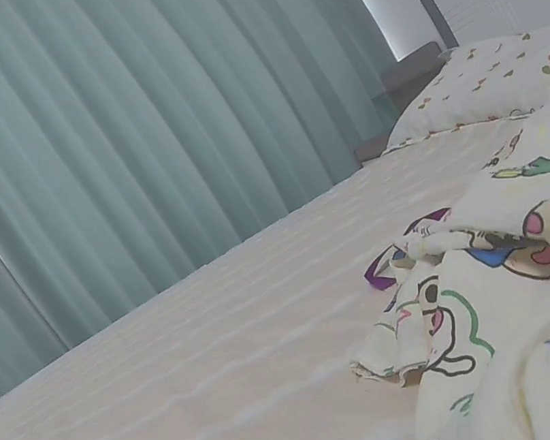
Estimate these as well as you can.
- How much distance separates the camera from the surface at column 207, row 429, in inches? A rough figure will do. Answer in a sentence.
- Relative to the camera, the surface at column 207, row 429 sits at a depth of 8 inches.
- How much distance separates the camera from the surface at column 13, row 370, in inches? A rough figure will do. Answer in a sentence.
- Relative to the camera, the surface at column 13, row 370 sits at a depth of 43 inches.
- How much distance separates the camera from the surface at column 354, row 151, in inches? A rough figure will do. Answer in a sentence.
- Relative to the camera, the surface at column 354, row 151 sits at a depth of 58 inches.
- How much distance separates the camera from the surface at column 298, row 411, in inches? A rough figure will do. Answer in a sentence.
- Relative to the camera, the surface at column 298, row 411 sits at a depth of 7 inches.
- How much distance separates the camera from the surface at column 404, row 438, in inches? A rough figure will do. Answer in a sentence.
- Relative to the camera, the surface at column 404, row 438 sits at a depth of 5 inches.
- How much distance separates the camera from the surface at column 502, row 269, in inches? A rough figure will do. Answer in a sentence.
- Relative to the camera, the surface at column 502, row 269 sits at a depth of 5 inches.
